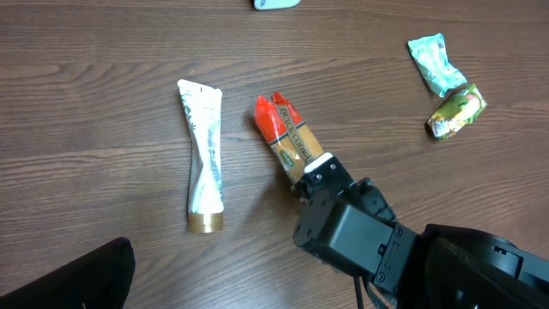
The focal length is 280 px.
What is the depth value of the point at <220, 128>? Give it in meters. ~0.437m.
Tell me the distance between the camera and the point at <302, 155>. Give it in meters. ~0.391m.
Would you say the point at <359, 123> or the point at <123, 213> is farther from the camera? The point at <359, 123>.
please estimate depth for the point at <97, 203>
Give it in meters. ~0.375m.
